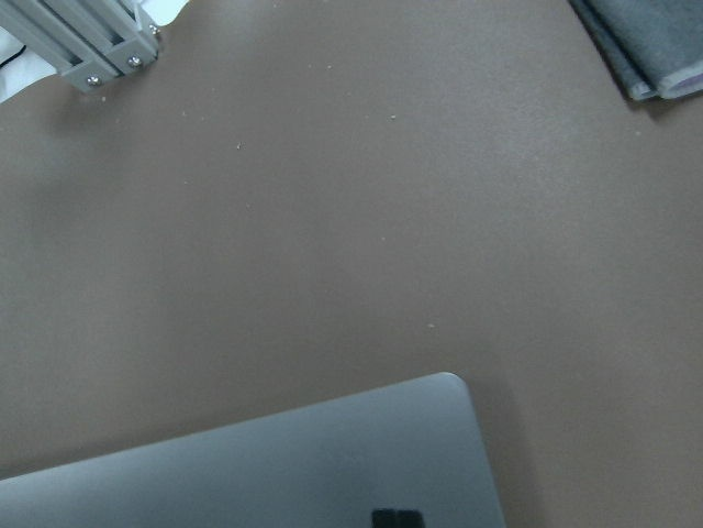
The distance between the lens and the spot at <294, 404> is 27cm.
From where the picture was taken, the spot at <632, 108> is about 26cm away.
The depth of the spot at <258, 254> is 30cm.
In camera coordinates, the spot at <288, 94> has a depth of 32cm.
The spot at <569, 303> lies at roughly 24cm from the camera.
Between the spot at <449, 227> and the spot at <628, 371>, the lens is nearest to the spot at <628, 371>.
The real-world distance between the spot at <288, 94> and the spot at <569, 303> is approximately 21cm.
